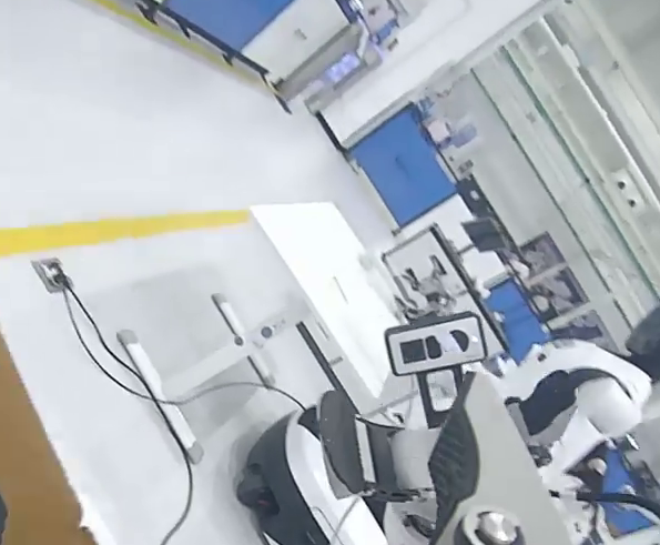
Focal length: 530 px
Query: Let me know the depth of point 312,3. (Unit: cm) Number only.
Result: 493.5
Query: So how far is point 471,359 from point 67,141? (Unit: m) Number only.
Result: 2.124
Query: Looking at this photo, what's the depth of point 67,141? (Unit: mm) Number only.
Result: 2073
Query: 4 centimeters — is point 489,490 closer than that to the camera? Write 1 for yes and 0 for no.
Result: 0
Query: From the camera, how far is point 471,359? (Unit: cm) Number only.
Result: 39.7
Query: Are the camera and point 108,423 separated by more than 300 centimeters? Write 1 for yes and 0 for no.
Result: 0
